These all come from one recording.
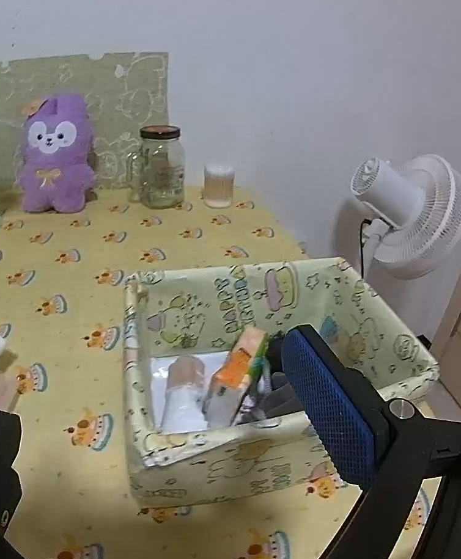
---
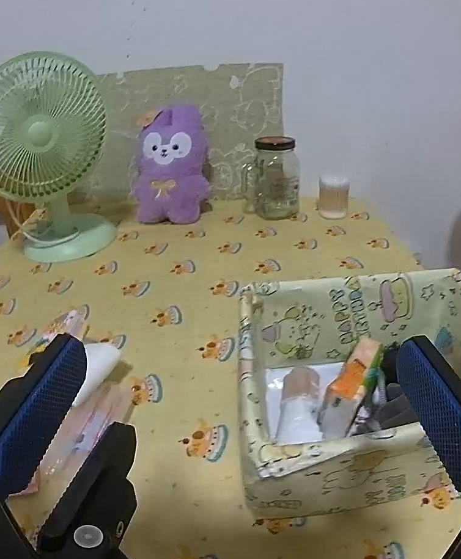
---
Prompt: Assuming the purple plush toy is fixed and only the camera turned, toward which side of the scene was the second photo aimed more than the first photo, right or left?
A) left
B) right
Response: A)

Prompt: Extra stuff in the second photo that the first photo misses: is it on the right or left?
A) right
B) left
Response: B)

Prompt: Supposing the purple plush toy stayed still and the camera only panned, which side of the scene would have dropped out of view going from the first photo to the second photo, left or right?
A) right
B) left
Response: A)

